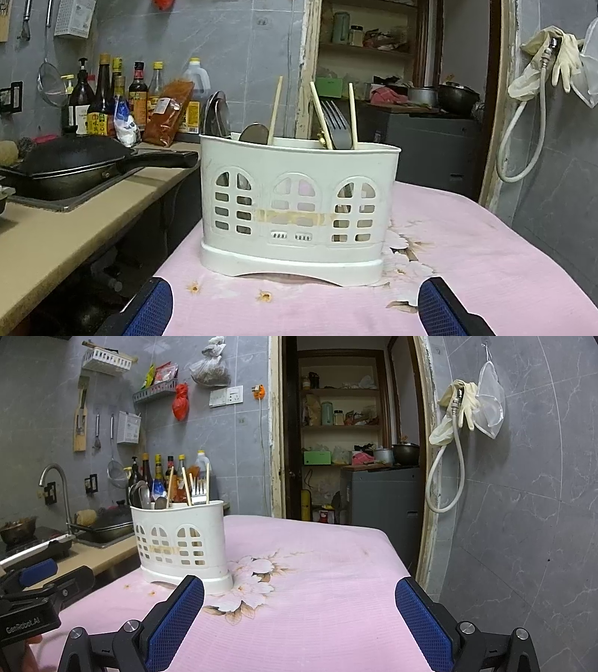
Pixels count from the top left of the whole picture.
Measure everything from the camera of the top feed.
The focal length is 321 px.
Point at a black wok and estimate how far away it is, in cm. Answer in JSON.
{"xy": [82, 161], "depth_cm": 49.5}
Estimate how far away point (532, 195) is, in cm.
89.0
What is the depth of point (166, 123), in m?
0.823
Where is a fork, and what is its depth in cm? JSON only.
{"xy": [336, 125], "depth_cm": 31.6}
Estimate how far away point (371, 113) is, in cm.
151.5
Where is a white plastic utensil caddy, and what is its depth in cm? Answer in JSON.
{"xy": [298, 211], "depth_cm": 27.1}
